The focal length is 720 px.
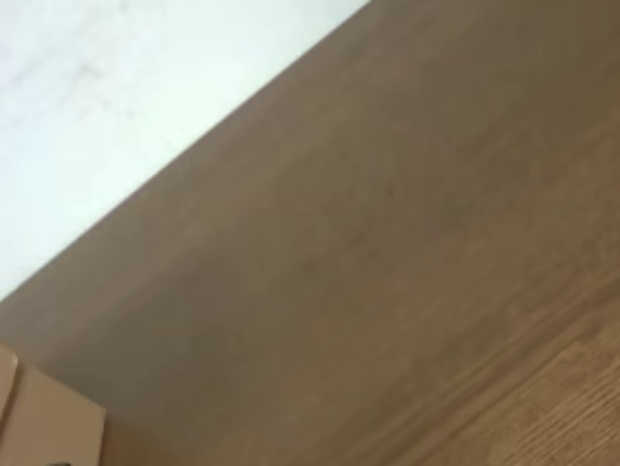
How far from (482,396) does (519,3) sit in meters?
0.284

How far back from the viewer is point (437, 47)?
0.482 metres

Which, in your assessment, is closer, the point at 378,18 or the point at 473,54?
the point at 473,54

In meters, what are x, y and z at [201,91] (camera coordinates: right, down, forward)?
(-0.086, -0.118, 0.622)

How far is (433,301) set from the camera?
33.0 cm

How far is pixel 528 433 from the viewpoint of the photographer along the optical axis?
9.97 inches

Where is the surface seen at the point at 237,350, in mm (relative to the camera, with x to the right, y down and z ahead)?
(-38, 64, 406)

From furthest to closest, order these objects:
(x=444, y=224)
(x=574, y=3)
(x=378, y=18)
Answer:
(x=378, y=18), (x=574, y=3), (x=444, y=224)

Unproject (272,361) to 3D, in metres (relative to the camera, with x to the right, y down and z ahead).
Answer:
(-0.018, 0.066, 0.379)

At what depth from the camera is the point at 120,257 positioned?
1.913ft

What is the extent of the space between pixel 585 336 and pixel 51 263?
513mm

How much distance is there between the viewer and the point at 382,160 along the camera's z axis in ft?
1.429

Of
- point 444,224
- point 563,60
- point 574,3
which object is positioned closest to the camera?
point 444,224

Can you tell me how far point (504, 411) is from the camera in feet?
0.873

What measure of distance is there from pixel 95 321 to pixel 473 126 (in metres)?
0.303

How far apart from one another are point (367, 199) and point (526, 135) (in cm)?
10.1

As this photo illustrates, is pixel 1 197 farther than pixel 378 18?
Yes

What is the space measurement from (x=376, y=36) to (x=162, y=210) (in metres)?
0.215

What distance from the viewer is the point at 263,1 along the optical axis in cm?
59.4

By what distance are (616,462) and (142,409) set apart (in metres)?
0.281

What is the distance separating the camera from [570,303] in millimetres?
277

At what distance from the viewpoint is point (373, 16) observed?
0.580m

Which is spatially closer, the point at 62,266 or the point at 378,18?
the point at 378,18
